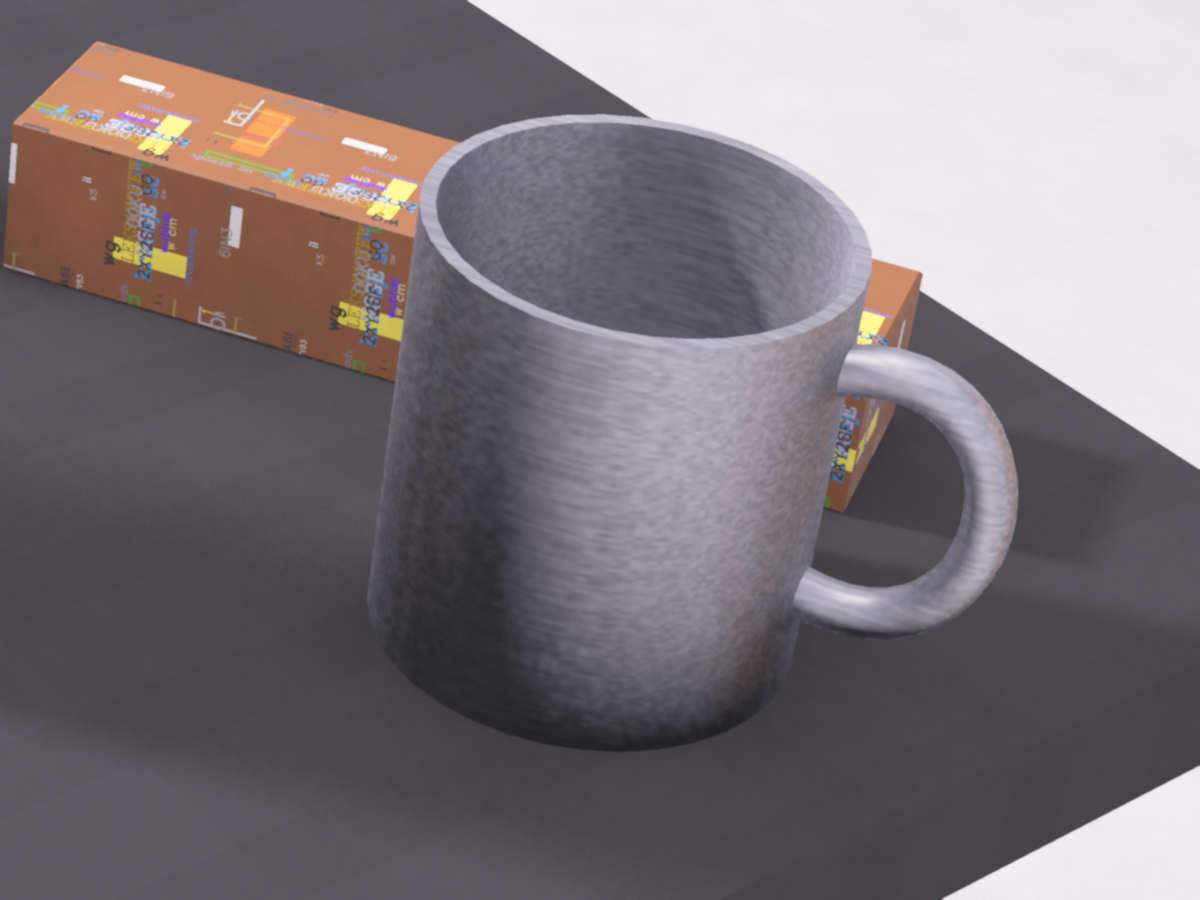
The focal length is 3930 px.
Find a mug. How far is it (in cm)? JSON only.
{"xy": [635, 462], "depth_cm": 70.2}
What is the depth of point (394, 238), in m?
0.817
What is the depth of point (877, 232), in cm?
277.1
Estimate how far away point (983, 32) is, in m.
3.063
